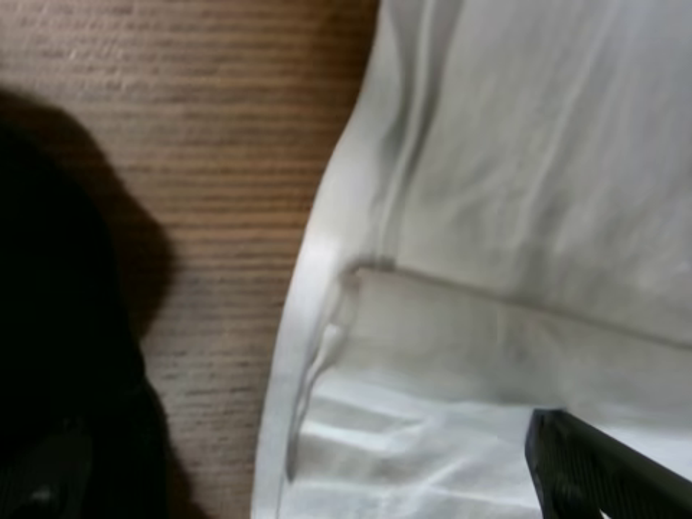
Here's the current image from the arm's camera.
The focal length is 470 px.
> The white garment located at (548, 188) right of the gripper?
yes
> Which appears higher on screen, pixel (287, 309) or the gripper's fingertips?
pixel (287, 309)
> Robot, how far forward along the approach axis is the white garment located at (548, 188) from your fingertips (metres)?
about 0.015 metres
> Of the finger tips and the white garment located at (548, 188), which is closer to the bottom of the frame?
the finger tips
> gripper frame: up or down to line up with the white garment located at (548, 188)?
up
